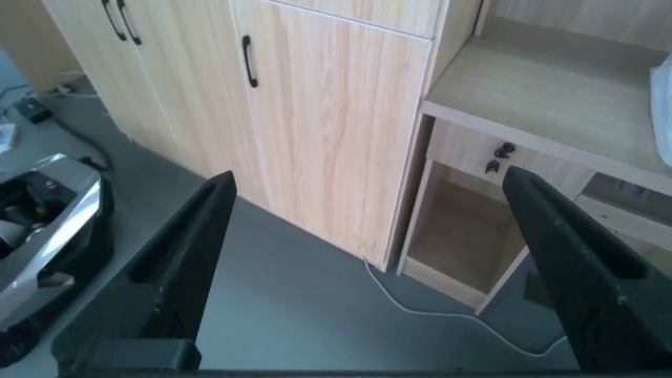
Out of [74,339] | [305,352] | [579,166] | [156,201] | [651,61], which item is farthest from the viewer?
[156,201]

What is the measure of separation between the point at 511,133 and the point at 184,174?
0.992m

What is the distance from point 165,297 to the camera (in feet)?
0.257

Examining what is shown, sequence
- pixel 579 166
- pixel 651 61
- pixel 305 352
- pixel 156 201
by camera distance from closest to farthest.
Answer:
1. pixel 579 166
2. pixel 651 61
3. pixel 305 352
4. pixel 156 201

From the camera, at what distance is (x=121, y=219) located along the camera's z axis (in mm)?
1039

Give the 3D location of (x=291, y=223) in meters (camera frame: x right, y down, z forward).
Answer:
(-0.136, 0.084, 1.072)

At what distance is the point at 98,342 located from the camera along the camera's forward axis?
67 millimetres

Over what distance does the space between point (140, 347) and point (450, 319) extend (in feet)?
3.186

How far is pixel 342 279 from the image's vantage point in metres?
0.973

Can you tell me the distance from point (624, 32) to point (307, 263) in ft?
2.983

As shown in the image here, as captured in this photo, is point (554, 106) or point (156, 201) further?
point (156, 201)

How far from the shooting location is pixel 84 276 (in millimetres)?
883

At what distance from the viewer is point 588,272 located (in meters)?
0.084

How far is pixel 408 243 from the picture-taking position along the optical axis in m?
0.876

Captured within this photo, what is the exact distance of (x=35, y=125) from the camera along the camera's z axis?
1.282m

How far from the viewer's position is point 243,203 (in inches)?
43.75

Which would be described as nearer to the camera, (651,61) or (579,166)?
(579,166)

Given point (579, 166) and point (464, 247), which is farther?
point (464, 247)

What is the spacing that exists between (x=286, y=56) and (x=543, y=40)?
1.765 feet

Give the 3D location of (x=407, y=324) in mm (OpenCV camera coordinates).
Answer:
(193, 340, 906)

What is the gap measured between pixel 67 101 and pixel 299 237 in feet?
3.738

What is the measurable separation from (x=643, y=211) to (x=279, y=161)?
71.5 centimetres

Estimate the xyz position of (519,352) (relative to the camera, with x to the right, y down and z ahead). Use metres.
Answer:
(0.474, 0.400, 0.878)
